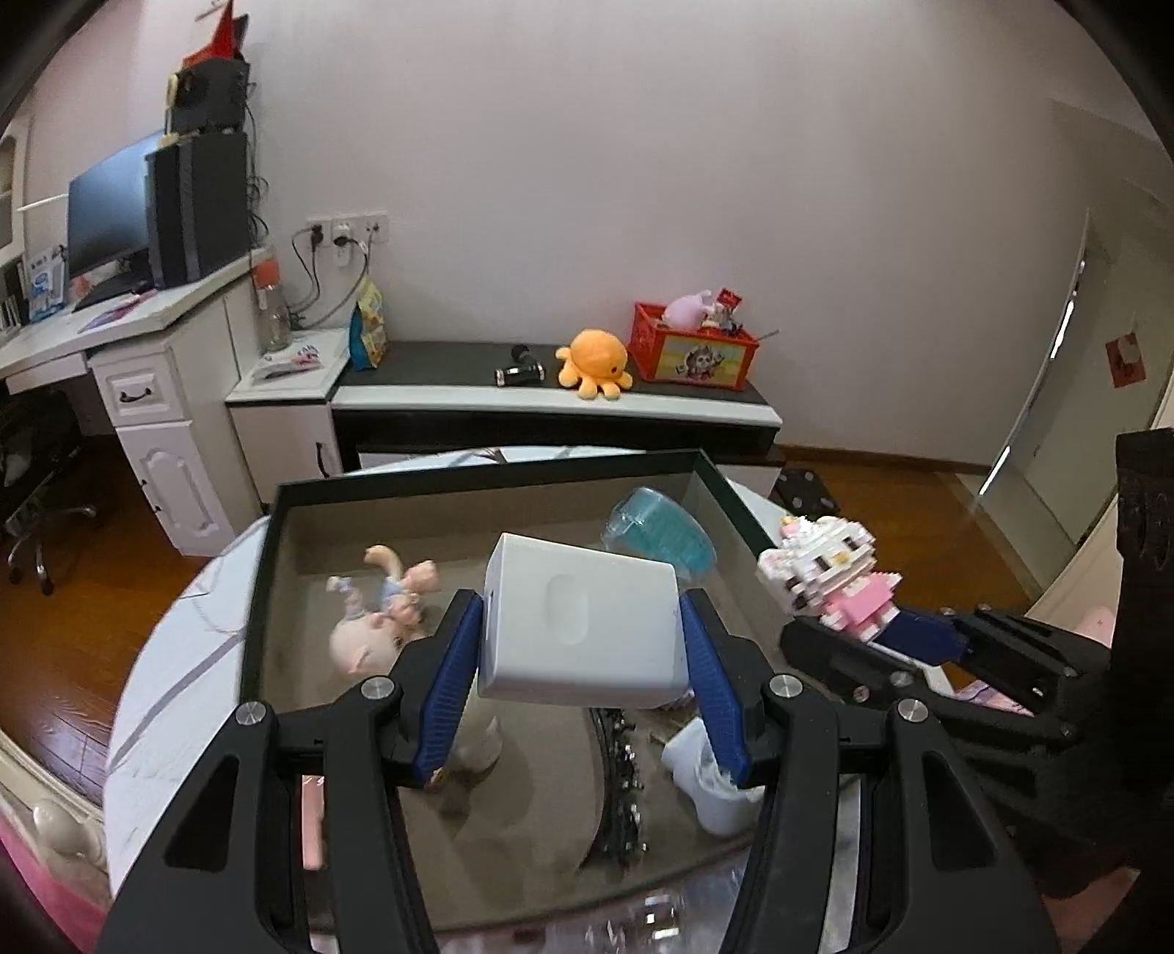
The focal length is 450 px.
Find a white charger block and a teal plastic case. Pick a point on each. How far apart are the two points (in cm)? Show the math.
White charger block: pixel (580, 624), depth ≈ 10.0 cm
Teal plastic case: pixel (661, 533), depth ≈ 25.0 cm
Difference in the image plane ≈ 4.7 cm
Depth difference = 25.0 - 10.0 = 15.0 cm
Straight-line distance = √(difference in the image plane² + depth difference²) = √(4.7² + 15.0²) = 15.7 cm
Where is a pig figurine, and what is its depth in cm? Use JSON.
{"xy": [382, 624], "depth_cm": 18.8}
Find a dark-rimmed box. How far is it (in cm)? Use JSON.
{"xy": [478, 474], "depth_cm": 26.5}
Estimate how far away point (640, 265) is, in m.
1.20
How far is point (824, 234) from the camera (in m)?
1.17
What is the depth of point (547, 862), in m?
0.14
